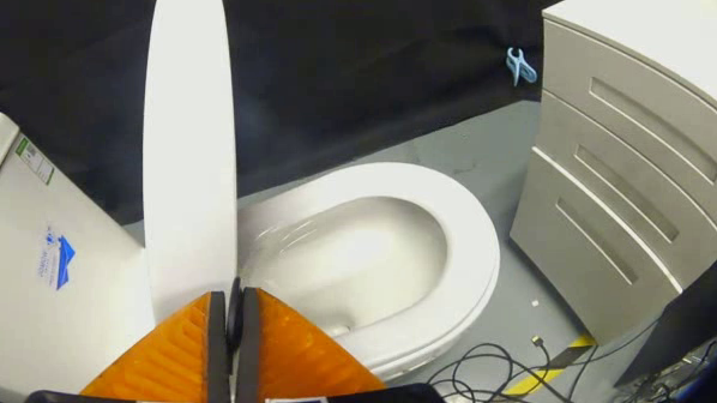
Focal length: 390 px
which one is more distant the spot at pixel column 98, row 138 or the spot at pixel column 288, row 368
The spot at pixel column 98, row 138.
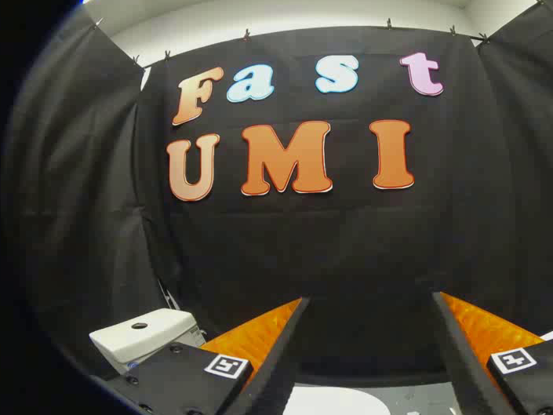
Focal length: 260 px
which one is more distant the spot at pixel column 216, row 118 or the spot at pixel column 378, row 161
The spot at pixel column 216, row 118.
